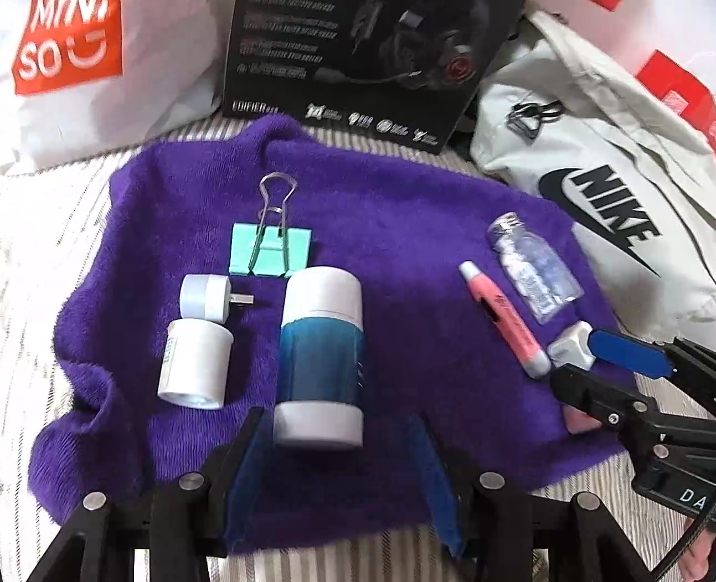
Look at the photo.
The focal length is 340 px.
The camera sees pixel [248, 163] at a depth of 18.6 cm.
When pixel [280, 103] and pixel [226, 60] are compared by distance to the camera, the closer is pixel [226, 60].
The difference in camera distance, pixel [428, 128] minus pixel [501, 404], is 11.0 cm.
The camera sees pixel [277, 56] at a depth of 21.5 cm.
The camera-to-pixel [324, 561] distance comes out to 11.4 cm.
